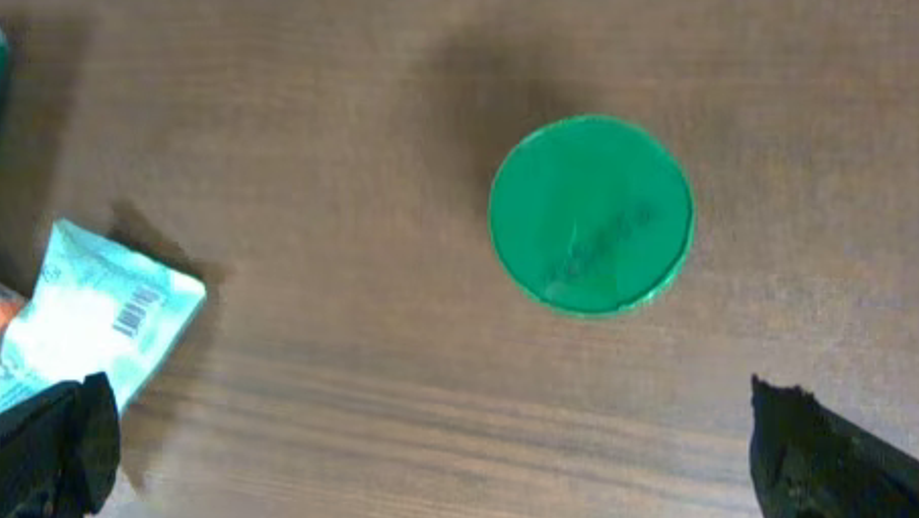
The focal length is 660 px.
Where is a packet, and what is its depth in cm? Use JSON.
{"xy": [108, 313], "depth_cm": 30.8}
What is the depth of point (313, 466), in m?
0.304
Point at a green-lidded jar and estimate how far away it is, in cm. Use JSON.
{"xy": [591, 193], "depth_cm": 21.3}
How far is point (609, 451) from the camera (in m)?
0.279
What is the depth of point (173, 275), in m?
0.328
